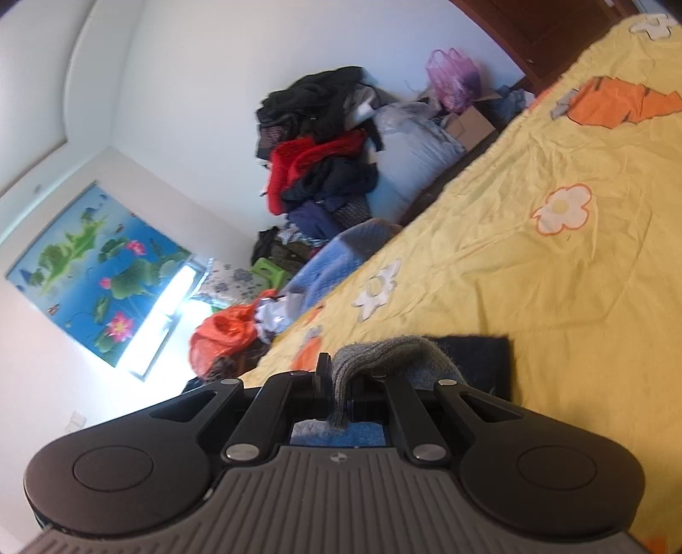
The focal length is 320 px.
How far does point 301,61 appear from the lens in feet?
5.498

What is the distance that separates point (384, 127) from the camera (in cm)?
147.1

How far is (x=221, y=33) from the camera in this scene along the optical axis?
5.098ft

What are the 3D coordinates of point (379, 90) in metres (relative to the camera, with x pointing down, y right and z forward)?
(-1.235, 0.267, 1.731)

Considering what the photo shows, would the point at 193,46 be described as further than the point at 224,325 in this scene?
Yes

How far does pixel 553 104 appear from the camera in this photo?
0.283 meters

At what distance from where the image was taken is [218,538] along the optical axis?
0.111 ft

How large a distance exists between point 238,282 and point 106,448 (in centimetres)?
237.3

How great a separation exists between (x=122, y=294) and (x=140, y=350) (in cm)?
46.8

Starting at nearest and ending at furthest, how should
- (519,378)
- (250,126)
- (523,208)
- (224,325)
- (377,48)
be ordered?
1. (519,378)
2. (523,208)
3. (224,325)
4. (377,48)
5. (250,126)

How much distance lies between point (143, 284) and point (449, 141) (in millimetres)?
2357

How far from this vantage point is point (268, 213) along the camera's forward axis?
2722 mm

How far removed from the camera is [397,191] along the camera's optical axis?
1.528 m

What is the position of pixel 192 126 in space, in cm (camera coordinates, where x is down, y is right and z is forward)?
(-130.4, -119.2, 218.3)

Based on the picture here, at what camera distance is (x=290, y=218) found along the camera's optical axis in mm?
1707

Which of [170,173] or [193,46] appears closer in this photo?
[193,46]

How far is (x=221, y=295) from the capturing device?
221.2 cm

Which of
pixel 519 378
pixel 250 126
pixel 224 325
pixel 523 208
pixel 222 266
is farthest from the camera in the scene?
pixel 222 266

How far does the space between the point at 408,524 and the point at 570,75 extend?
494mm

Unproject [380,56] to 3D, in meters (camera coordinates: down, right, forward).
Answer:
(-1.397, 0.265, 1.562)

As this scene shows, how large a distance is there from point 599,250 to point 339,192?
1.385 meters

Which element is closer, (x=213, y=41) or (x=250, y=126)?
(x=213, y=41)

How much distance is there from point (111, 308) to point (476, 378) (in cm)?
249.8
